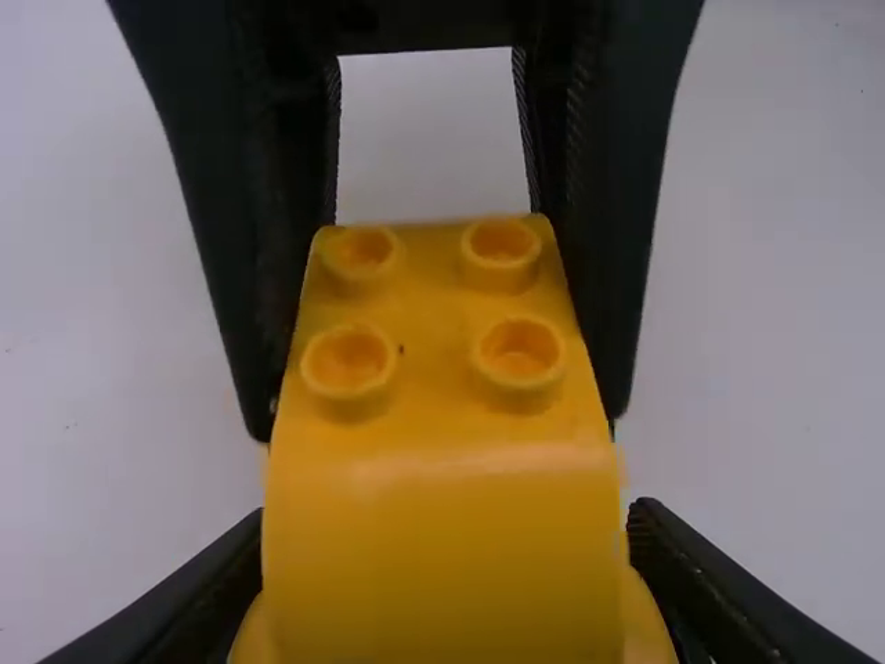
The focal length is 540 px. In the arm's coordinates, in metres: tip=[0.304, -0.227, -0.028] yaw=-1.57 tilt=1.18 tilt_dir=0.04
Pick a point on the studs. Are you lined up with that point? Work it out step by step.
Studs: at (515, 350)
Spot straight below the gripper: (457, 533)
Offset right in the image ≈ 0.011 m
Offset up in the image ≈ 0.000 m
Image right, in the arm's axes = (cos(yaw), sin(yaw)) = (cos(-1.57), sin(-1.57)) = (0.001, -1.000)
Image up, in the arm's axes = (-sin(yaw), cos(yaw)) = (1.000, 0.001)
Move = offset right × image right + offset up × image up = 0.011 × (0.001, -1.000) + 0.000 × (1.000, 0.001) = (0.000, -0.011) m
Target = tip + move = (0.304, -0.227) + (0.000, -0.011) = (0.304, -0.238) m
Length of the move = √(0.000² + (-0.011)²) = 0.011 m
Lined up (within 0.02 m)? 0.011 < 0.02, so yes
